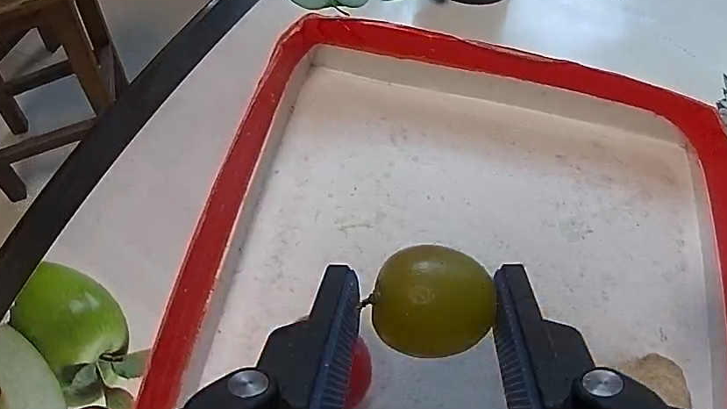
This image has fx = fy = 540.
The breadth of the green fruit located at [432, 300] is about 2.7cm.
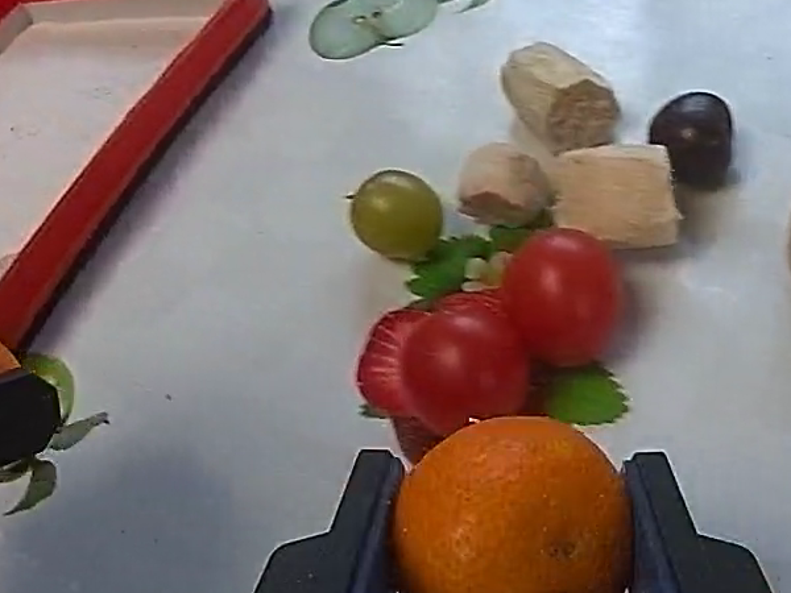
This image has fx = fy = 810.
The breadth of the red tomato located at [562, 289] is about 2.8cm.
